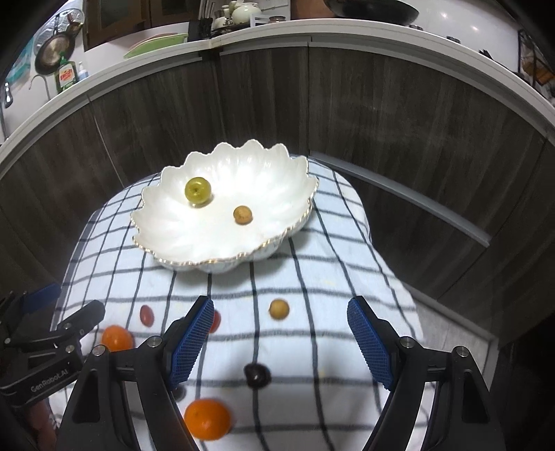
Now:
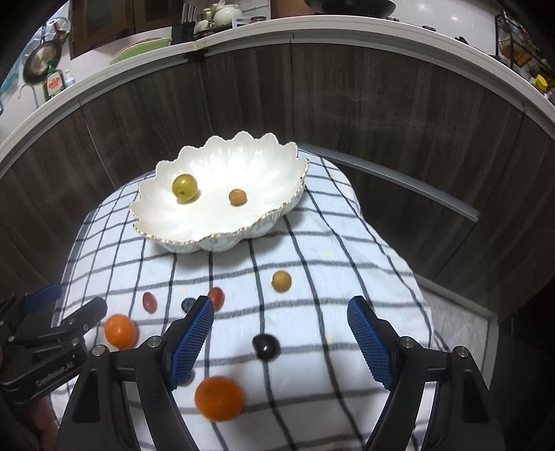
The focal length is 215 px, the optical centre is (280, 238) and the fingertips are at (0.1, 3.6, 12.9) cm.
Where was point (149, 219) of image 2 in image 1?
[151, 228]
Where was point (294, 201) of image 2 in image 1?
[299, 225]
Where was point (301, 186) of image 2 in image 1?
[309, 207]
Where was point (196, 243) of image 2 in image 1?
[194, 266]
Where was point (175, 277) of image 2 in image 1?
[173, 291]
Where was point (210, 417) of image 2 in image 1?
[198, 435]
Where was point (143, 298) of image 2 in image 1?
[141, 311]
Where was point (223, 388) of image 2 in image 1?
[212, 409]
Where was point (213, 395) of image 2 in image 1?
[203, 416]
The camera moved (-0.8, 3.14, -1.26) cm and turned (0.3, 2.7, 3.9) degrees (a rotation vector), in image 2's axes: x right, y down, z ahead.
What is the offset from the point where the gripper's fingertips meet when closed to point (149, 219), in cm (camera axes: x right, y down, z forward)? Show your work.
Same point in image 1: (151, 228)
Lens distortion: too large to triangulate
Depth by eye ≈ 28.8 cm
Right of the camera ≈ -20.4 cm
Down from the camera ≈ -3.0 cm
From the fingertips = (right, down, depth) - fingertips = (-20.4, -3.0, 28.8) - (0.1, 3.6, 12.9) = (-20.5, -6.6, 15.9) cm
Between the fingers? no
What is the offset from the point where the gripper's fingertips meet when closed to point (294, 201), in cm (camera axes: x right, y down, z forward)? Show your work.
Same point in image 1: (299, 225)
Lens distortion: small
Without the rotation = (299, 225) rotated by (-0.3, -2.7, -3.9) degrees = (288, 225)
Shift in y = 225 - 201 = 24 px
Pixels from centre = 225 - 238 = -13 px
Depth = (focal length · move down - pixels from centre · move ahead) / shift = (215 · 3.14 - (-13) · (-1.26)) / 24 = (675.1 - 16.38) / 24 = 658.72 / 24 = 27.4 cm
Right of the camera ≈ 1.8 cm
Down from the camera ≈ -4.9 cm
From the fingertips = (right, down, depth) - fingertips = (1.8, -4.9, 27.4) - (0.1, 3.6, 12.9) = (1.7, -8.5, 14.5) cm
Between the fingers? no
